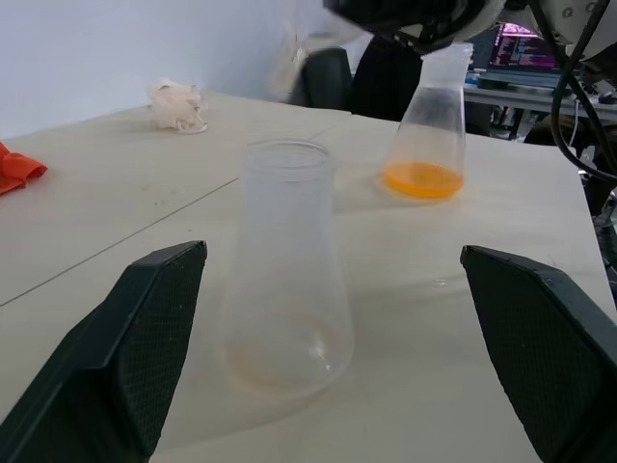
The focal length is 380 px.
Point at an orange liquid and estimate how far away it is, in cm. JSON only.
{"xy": [422, 179], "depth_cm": 43.4}
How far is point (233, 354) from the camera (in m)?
0.222
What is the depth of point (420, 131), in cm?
43.2
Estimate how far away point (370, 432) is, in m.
0.183
